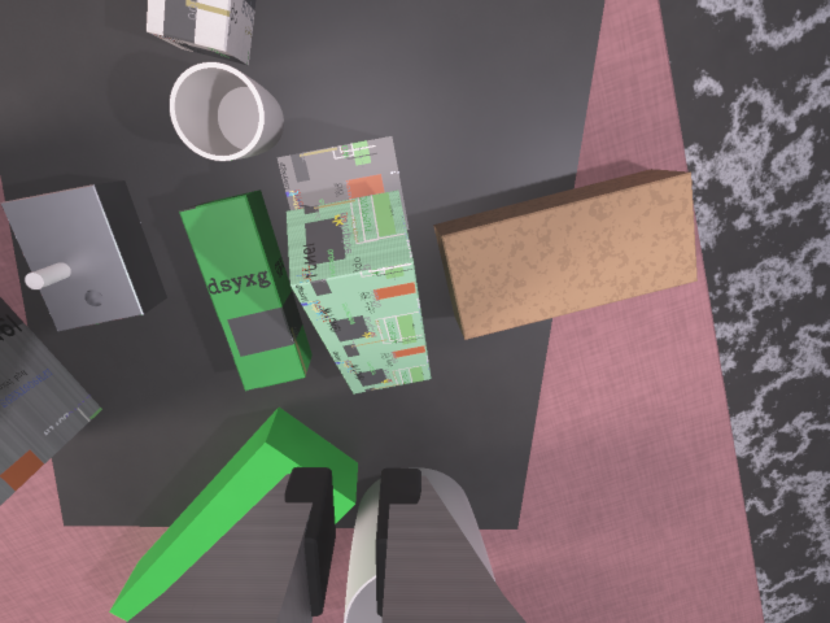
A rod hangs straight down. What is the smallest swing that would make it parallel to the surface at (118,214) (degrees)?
0 deg.
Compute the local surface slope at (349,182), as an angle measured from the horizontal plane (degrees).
0 deg.
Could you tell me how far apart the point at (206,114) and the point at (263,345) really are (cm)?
10.8 centimetres.
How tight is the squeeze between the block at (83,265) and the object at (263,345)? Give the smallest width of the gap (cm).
3.2 centimetres.
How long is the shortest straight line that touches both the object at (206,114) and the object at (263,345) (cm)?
1.5 centimetres.
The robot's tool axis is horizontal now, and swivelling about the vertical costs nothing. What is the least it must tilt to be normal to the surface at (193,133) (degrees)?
1 deg.
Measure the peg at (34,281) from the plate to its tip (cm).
1.9 centimetres.
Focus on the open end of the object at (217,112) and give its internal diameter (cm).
3.1 centimetres.
